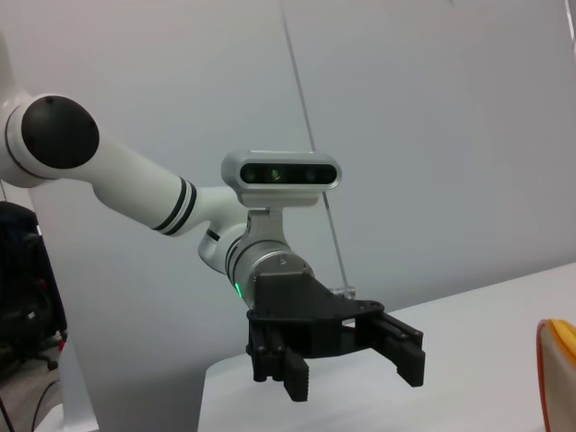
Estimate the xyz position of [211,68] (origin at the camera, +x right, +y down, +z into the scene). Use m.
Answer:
(-0.116, -0.224, 0.851)

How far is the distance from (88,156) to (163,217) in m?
0.10

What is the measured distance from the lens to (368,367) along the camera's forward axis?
0.72m

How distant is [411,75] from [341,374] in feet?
1.61

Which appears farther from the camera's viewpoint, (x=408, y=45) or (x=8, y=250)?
(x=8, y=250)

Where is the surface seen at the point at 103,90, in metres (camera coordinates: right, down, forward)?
(-0.270, -0.184, 0.829)

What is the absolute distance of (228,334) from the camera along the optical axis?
0.91 meters

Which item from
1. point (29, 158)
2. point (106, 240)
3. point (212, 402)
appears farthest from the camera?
point (106, 240)

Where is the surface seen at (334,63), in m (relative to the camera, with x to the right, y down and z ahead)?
(0.073, -0.241, 0.883)

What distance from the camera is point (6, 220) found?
150.18 inches

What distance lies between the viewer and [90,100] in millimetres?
828

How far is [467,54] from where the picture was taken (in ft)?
3.02

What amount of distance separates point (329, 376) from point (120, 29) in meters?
0.57

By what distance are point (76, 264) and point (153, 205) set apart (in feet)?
1.26

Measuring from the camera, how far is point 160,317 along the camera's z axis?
0.89m

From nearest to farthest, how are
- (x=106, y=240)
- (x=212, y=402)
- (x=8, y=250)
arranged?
(x=212, y=402) < (x=106, y=240) < (x=8, y=250)

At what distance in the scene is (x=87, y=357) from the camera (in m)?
0.87

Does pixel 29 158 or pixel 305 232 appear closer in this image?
pixel 29 158

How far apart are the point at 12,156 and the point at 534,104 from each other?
0.82 metres

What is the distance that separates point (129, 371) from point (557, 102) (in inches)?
32.89

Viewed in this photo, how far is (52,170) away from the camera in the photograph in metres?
0.48

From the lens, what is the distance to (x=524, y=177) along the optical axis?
95.9cm

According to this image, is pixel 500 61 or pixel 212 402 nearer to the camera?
pixel 212 402
